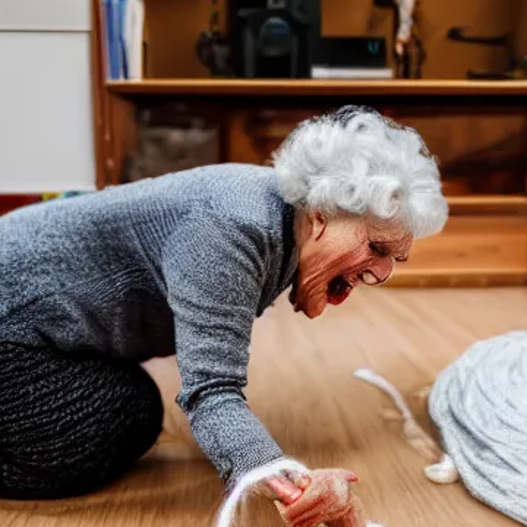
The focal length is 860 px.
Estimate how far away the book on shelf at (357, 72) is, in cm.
225.6
